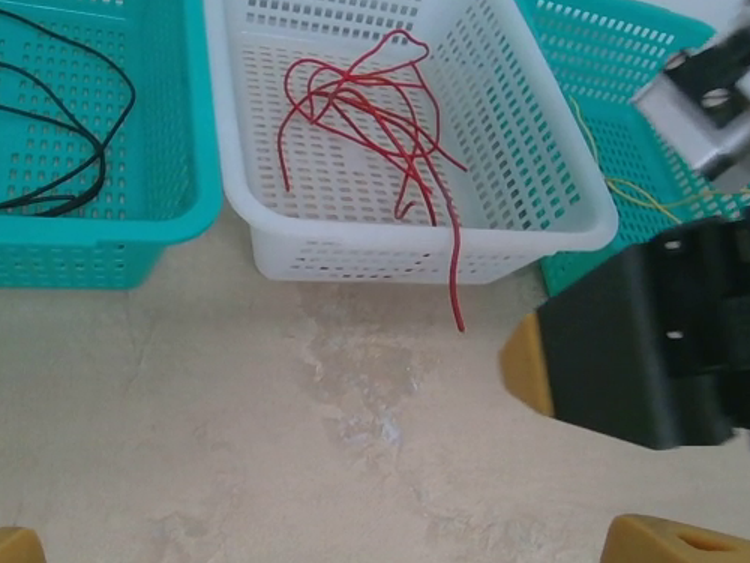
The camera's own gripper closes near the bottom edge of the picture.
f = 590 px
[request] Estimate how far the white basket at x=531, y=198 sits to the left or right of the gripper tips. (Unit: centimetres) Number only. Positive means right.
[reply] +16.3
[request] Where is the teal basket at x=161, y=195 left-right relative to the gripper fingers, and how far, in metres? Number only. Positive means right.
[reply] -0.101
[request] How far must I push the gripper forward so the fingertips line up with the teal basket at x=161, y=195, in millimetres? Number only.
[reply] 306
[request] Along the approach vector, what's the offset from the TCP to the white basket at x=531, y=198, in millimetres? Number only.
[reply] 378
